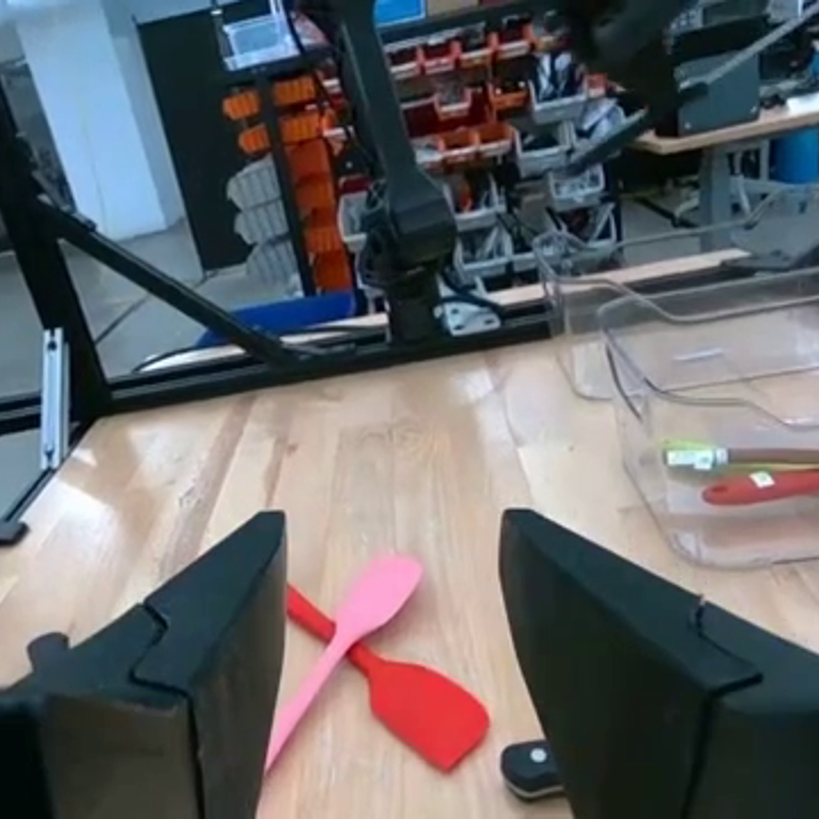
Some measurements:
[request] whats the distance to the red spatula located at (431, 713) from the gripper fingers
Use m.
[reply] 0.27 metres
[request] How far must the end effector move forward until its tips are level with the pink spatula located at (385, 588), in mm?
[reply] 262 millimetres
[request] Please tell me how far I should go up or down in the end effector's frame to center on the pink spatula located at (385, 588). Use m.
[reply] down by 0.18 metres
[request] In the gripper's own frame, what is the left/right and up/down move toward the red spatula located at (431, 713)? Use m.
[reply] right by 0.04 metres; down by 0.20 metres
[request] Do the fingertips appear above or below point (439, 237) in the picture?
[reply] below
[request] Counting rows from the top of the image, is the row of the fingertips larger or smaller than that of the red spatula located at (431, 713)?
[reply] smaller
